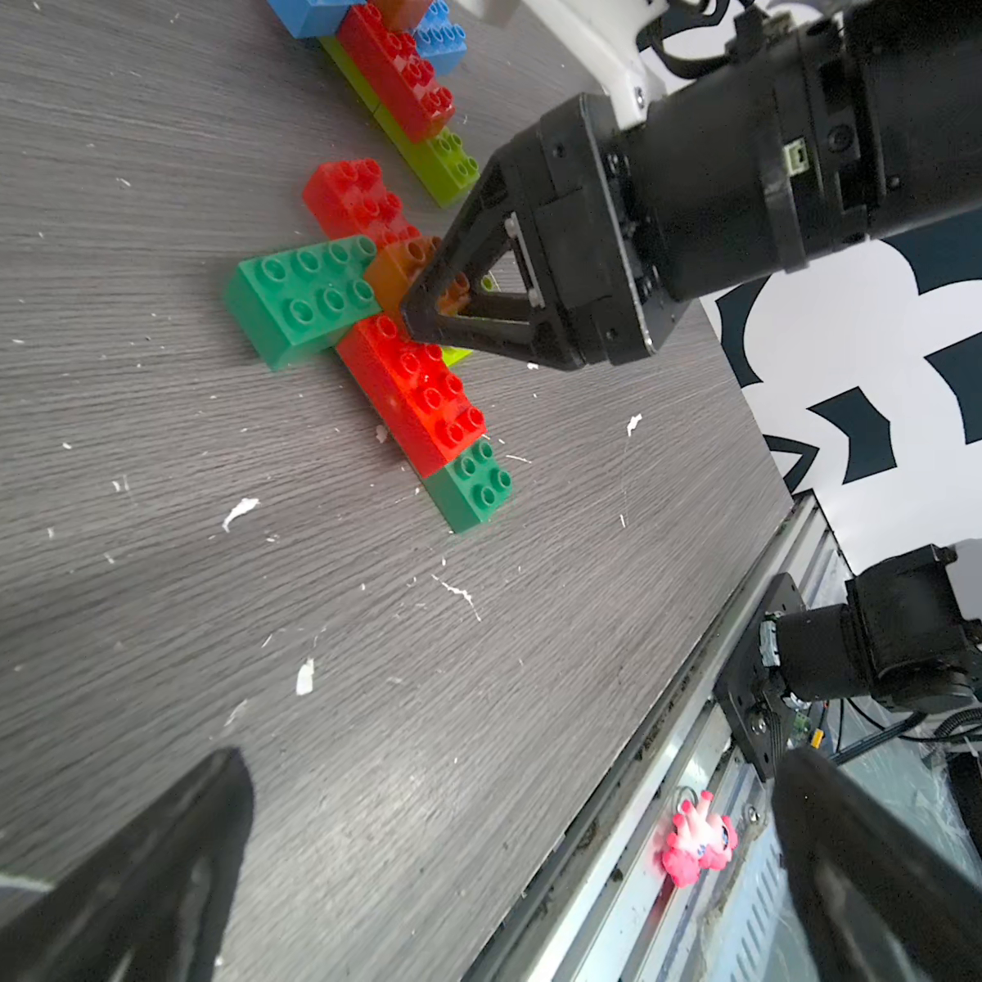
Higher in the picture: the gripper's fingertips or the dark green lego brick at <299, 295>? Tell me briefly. In the picture, the dark green lego brick at <299, 295> appears higher than the gripper's fingertips.
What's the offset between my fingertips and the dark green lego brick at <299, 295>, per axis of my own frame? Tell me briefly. Head 7.8 cm left, 4.9 cm up and 15.7 cm forward.
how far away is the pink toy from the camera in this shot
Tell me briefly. About 29.6 cm from the camera.
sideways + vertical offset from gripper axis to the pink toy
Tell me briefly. Shift 10.8 cm right and 21.2 cm down.
